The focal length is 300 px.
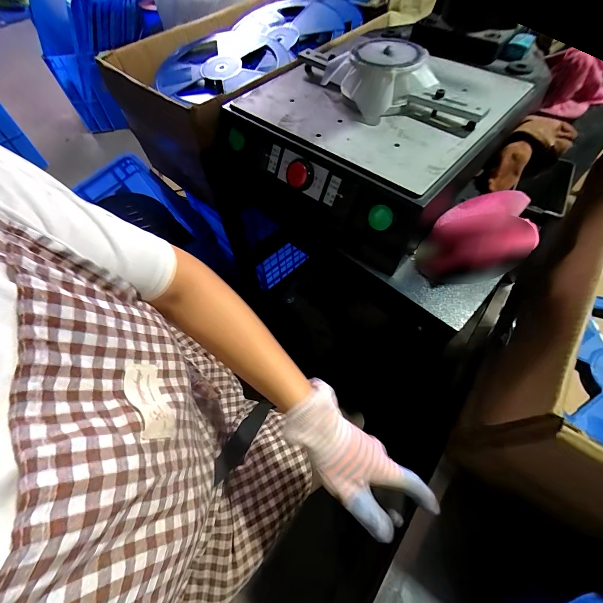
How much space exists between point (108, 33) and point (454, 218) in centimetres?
214.5

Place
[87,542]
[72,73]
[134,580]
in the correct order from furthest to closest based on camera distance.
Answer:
[72,73] > [134,580] > [87,542]

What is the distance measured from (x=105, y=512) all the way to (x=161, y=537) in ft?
0.20

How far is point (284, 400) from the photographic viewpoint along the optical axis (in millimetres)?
301

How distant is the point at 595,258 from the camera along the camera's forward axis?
355 millimetres

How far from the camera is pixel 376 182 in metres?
0.38

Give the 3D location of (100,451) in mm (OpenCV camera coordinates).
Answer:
(-115, 86, 170)

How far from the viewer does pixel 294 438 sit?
0.29 metres

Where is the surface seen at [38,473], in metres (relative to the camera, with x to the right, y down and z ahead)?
(-0.125, 0.081, 0.140)

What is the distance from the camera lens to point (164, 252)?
0.29 m

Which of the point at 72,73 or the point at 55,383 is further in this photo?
the point at 72,73

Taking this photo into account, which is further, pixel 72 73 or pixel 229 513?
pixel 72 73

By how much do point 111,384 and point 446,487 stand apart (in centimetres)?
52.6

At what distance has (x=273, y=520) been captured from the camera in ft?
1.29

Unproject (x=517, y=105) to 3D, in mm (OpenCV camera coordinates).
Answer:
(334, -304, 459)

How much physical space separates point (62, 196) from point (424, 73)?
470mm

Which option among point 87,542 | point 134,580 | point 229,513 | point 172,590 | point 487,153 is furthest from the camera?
point 487,153

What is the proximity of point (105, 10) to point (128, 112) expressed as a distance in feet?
5.06

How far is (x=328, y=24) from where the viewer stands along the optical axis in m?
0.68

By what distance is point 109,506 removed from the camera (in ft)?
0.53

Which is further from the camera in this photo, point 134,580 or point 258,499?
point 258,499

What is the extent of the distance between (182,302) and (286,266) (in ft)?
2.75

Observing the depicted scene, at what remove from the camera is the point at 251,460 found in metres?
0.42
